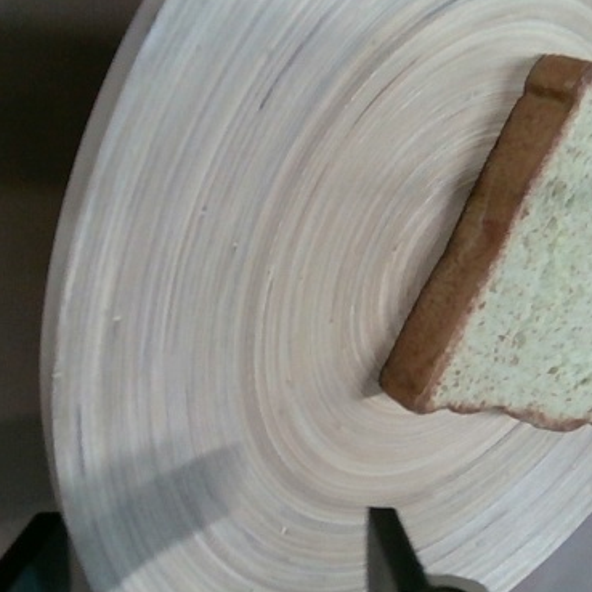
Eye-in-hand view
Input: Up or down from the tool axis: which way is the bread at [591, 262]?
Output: up
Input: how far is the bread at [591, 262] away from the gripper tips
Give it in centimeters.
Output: 14.8 cm
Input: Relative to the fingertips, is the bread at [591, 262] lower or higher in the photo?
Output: higher
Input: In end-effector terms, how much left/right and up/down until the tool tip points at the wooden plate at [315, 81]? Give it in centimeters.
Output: 2.3 cm to the right, then 11.1 cm up
